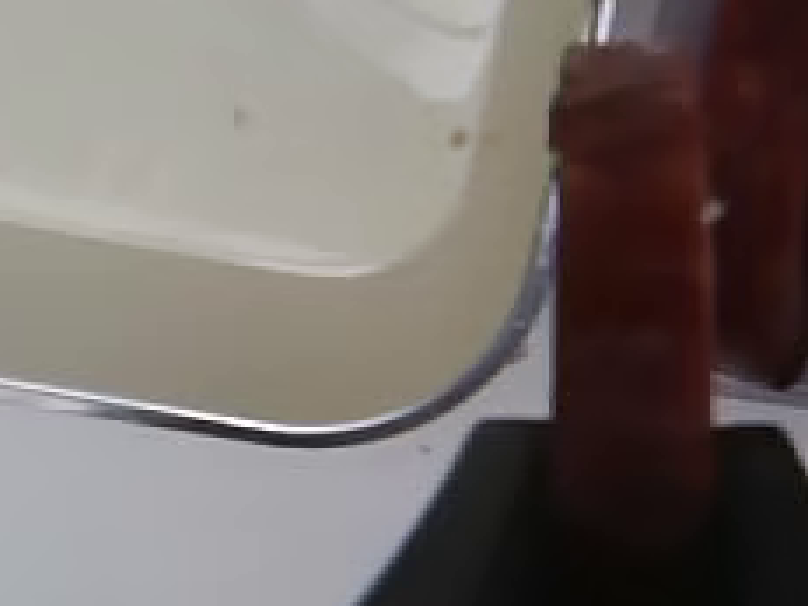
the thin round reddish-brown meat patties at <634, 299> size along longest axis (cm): 3.4
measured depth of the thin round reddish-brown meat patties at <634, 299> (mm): 102
